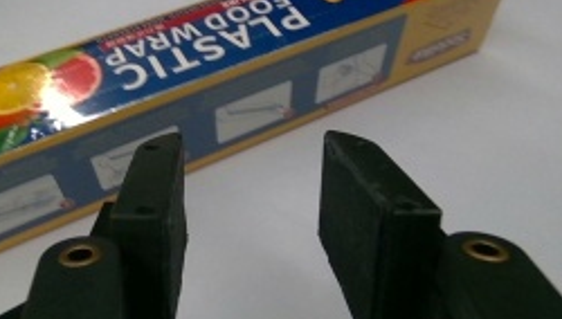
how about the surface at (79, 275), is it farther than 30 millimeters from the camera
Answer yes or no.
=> Yes
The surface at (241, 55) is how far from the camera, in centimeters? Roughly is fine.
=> 19 centimeters
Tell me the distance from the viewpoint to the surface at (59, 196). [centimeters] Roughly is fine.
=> 19 centimeters
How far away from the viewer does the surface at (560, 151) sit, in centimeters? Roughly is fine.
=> 25 centimeters
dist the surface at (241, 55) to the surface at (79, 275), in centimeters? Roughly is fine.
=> 15 centimeters
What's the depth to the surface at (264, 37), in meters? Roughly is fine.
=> 0.20 meters
